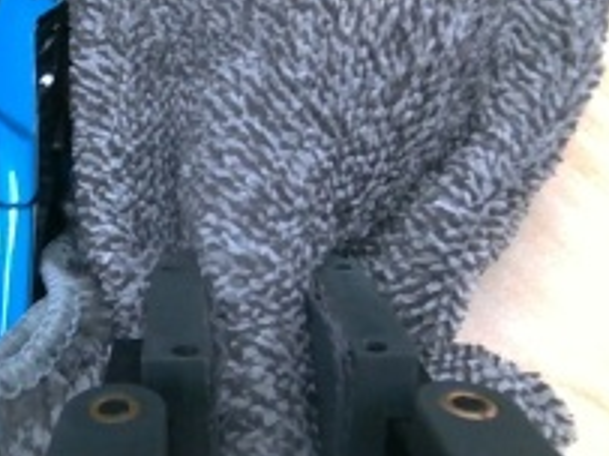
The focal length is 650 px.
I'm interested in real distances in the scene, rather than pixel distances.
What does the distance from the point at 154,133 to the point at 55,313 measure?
28 millimetres

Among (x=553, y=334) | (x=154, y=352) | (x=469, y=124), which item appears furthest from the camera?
(x=553, y=334)

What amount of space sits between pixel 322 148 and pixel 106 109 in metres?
0.031

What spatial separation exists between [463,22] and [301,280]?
0.041 meters

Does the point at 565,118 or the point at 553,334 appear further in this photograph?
the point at 553,334

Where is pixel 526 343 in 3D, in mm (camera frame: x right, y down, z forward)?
(41, 22, 129)

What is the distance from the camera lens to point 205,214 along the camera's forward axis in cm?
8.3

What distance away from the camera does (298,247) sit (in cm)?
8.2

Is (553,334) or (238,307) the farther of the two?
(553,334)

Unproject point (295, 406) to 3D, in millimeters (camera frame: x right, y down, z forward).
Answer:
(-1, 21, 78)

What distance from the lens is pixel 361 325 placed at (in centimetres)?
7.4

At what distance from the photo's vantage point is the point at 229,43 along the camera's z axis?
88 millimetres

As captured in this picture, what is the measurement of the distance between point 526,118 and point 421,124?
16 mm

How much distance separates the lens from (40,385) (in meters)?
0.075

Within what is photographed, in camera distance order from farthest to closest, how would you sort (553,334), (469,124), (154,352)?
(553,334) → (469,124) → (154,352)

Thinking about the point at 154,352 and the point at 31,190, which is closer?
the point at 154,352

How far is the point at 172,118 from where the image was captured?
0.091 m

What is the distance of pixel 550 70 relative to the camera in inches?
3.76

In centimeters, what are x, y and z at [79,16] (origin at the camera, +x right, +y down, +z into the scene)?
(-3.2, -3.0, 9.0)

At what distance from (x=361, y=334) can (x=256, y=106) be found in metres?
0.032

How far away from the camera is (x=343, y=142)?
84mm

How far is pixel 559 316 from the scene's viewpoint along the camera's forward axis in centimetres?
13.2
